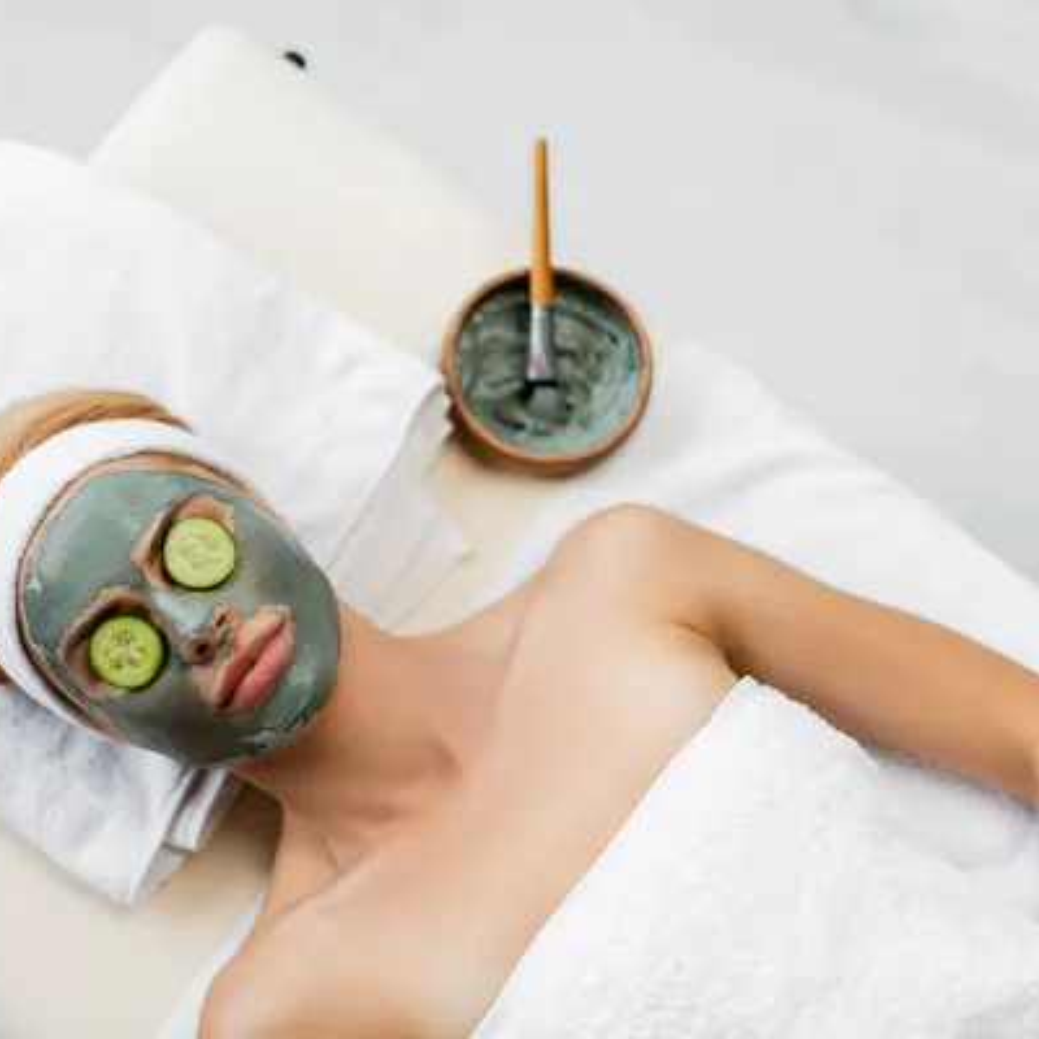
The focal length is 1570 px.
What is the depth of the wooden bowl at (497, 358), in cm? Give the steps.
Edge pixels: (440, 367), (651, 367)
Actual size ≈ 19.5 cm
Apparent size = 651 − 440 = 211 px
Distance from the camera = focal length × actual size / apparent size = 1570 × 19.5 / 211 = 145.1 cm
